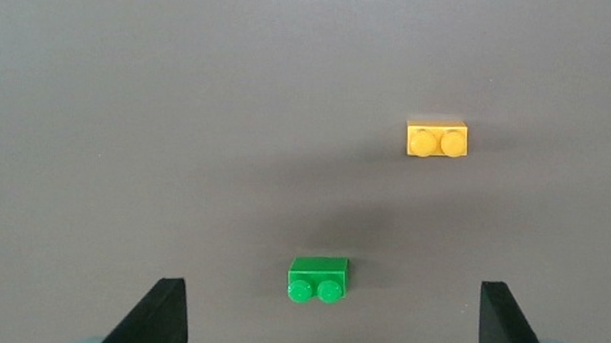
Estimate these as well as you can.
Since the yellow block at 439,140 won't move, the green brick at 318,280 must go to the right in the image to meet it.
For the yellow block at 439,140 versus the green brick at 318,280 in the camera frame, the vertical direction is up.
